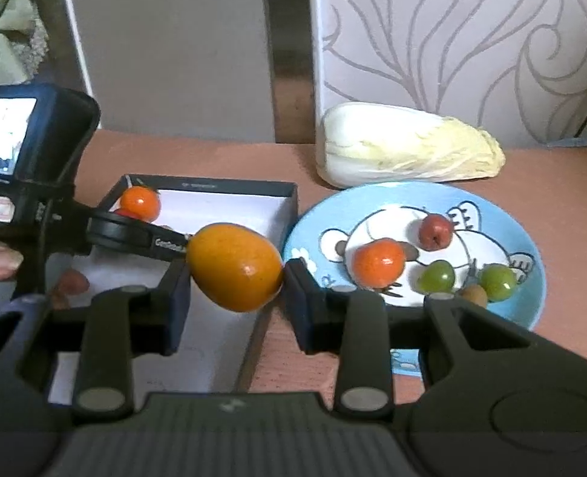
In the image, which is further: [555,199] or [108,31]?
[108,31]

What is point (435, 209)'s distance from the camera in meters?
0.387

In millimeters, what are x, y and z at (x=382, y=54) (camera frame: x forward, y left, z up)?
(535, -118, 229)

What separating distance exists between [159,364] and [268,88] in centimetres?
36.8

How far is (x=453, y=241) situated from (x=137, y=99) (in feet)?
1.472

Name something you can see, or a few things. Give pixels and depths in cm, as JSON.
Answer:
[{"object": "oval orange fruit", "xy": [236, 267], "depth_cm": 13.5}]

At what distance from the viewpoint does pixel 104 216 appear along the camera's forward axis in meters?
0.220

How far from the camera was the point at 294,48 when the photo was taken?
1.594 feet

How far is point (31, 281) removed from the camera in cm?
20.4

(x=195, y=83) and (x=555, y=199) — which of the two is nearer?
(x=555, y=199)

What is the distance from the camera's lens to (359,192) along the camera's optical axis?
1.278ft

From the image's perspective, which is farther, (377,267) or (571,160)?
(571,160)

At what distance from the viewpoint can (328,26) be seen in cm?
52.0

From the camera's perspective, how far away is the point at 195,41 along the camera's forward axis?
0.506 m

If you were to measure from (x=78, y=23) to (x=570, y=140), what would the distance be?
68.7cm

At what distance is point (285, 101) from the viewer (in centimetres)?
53.3

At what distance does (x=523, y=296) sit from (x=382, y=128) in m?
0.196

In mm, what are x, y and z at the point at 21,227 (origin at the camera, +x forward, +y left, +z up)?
(178, 122, 1)
